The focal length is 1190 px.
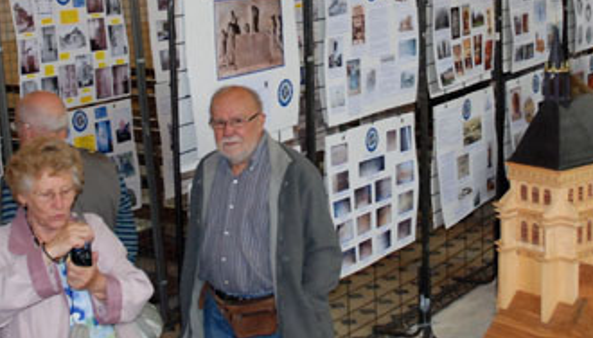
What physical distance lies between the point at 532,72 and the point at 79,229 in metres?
4.28

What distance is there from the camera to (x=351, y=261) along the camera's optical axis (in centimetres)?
537

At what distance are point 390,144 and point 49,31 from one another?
69.2 inches

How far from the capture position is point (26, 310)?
11.2ft

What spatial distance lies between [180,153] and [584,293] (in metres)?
2.17

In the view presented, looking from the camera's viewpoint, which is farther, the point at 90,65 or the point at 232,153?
the point at 90,65

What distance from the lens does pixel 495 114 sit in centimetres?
655

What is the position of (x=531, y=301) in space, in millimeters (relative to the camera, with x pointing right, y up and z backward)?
(579, -326, -2936)

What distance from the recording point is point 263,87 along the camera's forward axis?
4780 millimetres

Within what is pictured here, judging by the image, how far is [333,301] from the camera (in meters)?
7.08

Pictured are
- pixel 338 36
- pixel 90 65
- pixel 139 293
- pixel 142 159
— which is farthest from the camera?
pixel 142 159

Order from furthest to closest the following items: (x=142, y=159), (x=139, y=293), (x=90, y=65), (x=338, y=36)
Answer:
(x=142, y=159)
(x=90, y=65)
(x=338, y=36)
(x=139, y=293)

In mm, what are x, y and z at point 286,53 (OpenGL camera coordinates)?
(-41, 483, -4948)

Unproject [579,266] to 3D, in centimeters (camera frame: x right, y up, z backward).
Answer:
(68, -24, -288)

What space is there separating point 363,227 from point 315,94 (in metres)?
0.67

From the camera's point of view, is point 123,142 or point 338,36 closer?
point 338,36

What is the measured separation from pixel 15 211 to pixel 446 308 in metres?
3.53

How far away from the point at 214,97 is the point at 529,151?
134 cm

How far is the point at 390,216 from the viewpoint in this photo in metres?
5.63

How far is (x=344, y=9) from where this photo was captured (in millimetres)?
5132

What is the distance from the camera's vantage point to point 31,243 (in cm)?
340

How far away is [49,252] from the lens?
3.33 metres

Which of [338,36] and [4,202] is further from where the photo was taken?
[338,36]
